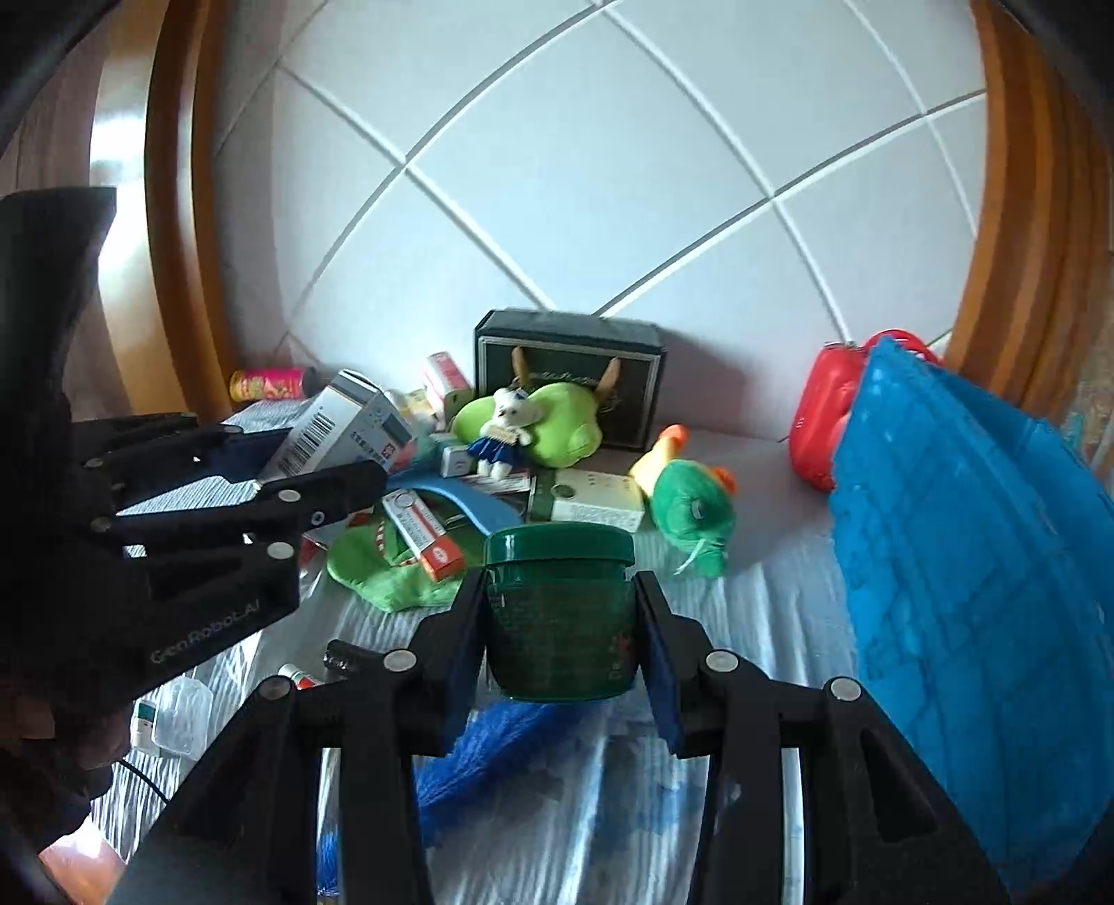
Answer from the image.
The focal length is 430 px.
Operator: To centre the red case at pixel (822, 417) in the photo, should the camera be panned left or right?
Robot: right
Operator: Which of the green plush or the dark green jar would a ball rolled straight from the camera at constant speed hit first, if aimed at each in turn?
Robot: the dark green jar
